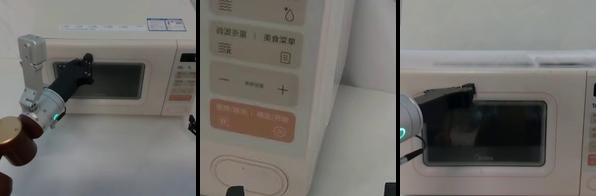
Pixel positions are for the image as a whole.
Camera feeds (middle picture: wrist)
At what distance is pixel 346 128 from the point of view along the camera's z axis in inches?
15.80

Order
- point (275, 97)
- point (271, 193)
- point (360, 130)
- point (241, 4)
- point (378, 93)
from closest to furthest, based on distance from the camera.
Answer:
point (241, 4)
point (275, 97)
point (271, 193)
point (360, 130)
point (378, 93)

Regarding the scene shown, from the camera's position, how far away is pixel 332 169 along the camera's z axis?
0.334 meters

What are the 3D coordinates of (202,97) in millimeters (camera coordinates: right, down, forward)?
(-63, -1, 230)

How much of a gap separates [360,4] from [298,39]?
11.63 inches

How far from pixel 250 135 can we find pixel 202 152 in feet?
0.136

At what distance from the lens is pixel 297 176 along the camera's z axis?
0.795ft

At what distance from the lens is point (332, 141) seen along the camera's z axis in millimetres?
376

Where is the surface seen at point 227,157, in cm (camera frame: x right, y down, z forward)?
(-5.0, 4.1, 24.7)

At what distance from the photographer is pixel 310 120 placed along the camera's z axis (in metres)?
0.221

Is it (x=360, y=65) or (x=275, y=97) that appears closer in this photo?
(x=275, y=97)

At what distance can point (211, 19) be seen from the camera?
8.08 inches

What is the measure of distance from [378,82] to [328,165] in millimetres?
208

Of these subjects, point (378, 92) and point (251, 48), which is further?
point (378, 92)

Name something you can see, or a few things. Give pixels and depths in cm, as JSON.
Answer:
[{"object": "button", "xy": [247, 176], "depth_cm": 25.1}]

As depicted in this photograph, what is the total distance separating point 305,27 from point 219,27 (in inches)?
2.07

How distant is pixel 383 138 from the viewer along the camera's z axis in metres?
0.390

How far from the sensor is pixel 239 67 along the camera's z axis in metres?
0.215
